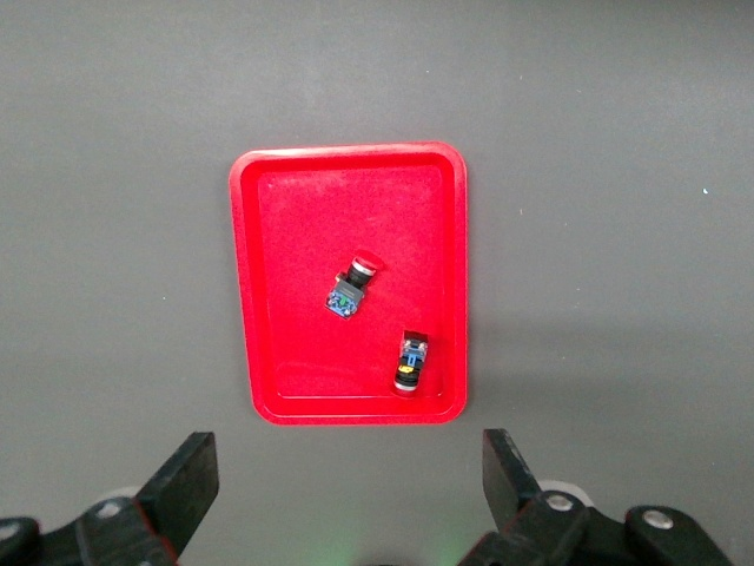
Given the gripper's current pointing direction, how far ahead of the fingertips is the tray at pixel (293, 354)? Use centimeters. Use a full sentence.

Moving straight along its axis, the tool tip reaches the level of the tray at pixel (293, 354) after 41.6 centimeters.

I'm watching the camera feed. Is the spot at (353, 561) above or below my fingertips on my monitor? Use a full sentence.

The spot at (353, 561) appears below the fingertips in the image.

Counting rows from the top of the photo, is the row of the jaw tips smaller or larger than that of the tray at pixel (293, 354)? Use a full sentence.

The row number is larger for the jaw tips.

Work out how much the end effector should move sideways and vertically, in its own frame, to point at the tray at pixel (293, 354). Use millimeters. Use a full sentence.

The in-plane displacement from the gripper axis to the tray at pixel (293, 354) amounts to 101 millimeters left and 59 millimeters down.

